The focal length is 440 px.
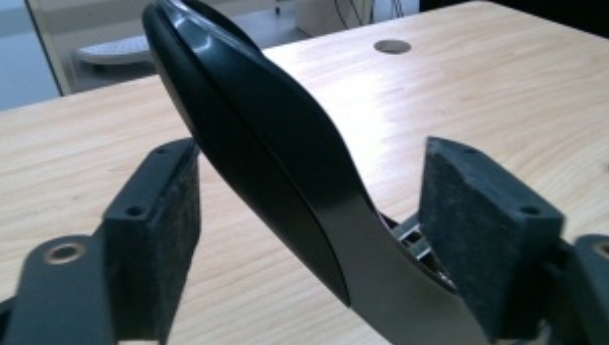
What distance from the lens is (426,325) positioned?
0.503ft

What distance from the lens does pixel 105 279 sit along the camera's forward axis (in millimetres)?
62

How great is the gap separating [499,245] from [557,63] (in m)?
0.557

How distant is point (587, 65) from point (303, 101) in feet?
1.897

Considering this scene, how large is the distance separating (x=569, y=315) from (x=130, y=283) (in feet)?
0.225

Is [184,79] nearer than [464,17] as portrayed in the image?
Yes

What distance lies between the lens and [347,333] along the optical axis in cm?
26.9

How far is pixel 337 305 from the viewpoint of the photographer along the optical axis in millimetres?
284

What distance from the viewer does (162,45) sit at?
79 millimetres

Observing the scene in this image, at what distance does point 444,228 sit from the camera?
9.9 centimetres

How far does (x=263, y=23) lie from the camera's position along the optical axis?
230.4 centimetres

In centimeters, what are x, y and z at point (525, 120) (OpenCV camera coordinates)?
(21.6, -5.3, 44.8)

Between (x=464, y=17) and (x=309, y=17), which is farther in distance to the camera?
(x=309, y=17)

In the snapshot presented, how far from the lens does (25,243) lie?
0.322 meters

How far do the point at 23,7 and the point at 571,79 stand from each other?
1334 millimetres

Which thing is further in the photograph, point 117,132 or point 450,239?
point 117,132

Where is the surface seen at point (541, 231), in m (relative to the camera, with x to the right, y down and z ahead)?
(0.038, 0.009, 0.074)

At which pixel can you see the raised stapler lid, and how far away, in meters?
(263,146), 0.083 meters
